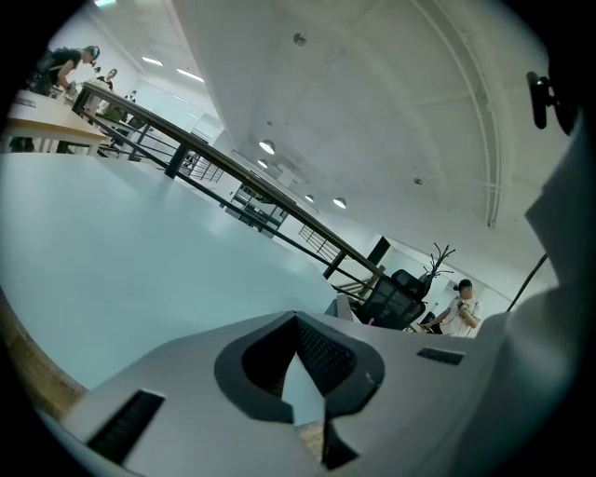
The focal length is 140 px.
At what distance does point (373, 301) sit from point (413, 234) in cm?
394.8

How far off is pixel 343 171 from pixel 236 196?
556.5 cm

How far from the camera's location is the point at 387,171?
3.069m

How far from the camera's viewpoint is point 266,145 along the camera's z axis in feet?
11.256

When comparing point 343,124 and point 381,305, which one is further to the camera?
point 343,124

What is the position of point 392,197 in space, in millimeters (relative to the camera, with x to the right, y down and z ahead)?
(2843, -1258, 3664)

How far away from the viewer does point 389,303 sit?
3.765 feet

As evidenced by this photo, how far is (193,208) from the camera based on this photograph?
490 millimetres

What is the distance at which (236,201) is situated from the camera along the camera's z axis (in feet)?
23.293

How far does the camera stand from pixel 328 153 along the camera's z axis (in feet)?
12.630

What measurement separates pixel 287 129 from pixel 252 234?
447.7 centimetres

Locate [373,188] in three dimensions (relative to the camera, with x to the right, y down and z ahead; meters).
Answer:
(2.376, -1.569, 3.938)

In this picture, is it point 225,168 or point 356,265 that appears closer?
point 225,168

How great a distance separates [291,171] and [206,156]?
19.484 feet

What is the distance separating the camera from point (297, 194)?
7149 mm

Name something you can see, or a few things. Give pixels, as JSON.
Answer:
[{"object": "person", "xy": [457, 306]}]

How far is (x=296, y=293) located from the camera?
448 millimetres
